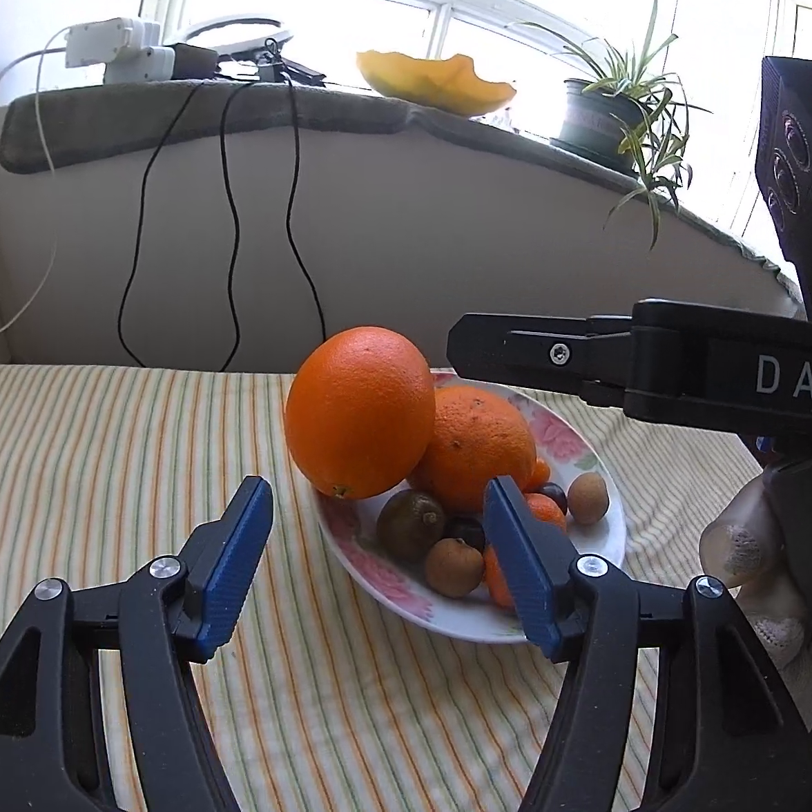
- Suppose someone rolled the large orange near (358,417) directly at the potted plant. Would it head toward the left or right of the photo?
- Right
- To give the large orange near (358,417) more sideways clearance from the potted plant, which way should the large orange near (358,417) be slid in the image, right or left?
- Left
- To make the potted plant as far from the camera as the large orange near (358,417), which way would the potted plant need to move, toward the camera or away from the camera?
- Toward the camera
